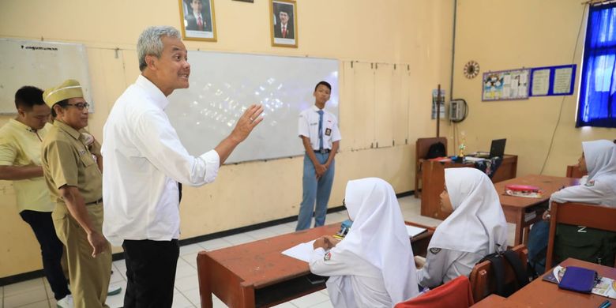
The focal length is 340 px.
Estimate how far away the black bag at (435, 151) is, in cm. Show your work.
Edges: (425, 154), (446, 154)
Physical span ≈ 32.4 cm
Apparent span = 446 - 425 = 21 px
Depth = focal length × physical span / apparent span = 340 × 32.4 / 21 = 524.6 cm
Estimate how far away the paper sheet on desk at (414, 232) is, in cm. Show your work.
Edges: (405, 226), (426, 230)
Physical span ≈ 12.3 cm
Apparent span = √((426 - 405)² + (230 - 226)²) = 21 px
Depth = focal length × physical span / apparent span = 340 × 12.3 / 21 = 199.1 cm
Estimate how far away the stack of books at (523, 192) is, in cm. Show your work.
Edges: (505, 189), (541, 192)
Physical span ≈ 31.1 cm
Apparent span = √((541 - 505)² + (192 - 189)²) = 36 px
Depth = focal length × physical span / apparent span = 340 × 31.1 / 36 = 293.7 cm
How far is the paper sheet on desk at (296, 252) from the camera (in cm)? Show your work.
Edges: (281, 253), (313, 245)
Physical span ≈ 16.1 cm
Apparent span = √((313 - 281)² + (253 - 245)²) = 33 px
Depth = focal length × physical span / apparent span = 340 × 16.1 / 33 = 165.9 cm
